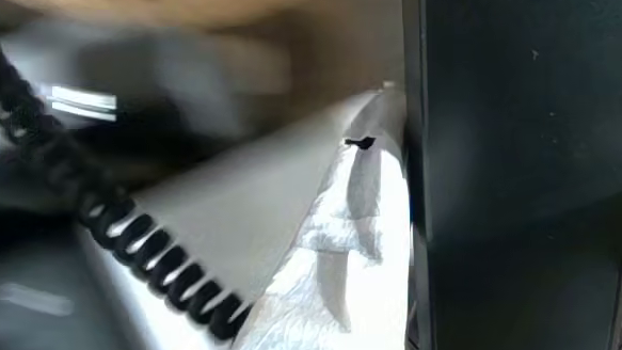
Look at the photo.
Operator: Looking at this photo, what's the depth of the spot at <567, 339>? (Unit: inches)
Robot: Approximately 5.5 in.
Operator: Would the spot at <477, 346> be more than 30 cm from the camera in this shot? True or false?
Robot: false
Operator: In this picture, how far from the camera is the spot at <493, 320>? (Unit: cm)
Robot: 13.7 cm.
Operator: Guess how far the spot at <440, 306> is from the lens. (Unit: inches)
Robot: Estimated at 5.3 in.
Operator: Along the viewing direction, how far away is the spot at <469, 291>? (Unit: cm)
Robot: Estimated at 13.4 cm.
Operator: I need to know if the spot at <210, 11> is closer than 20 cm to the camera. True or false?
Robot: false
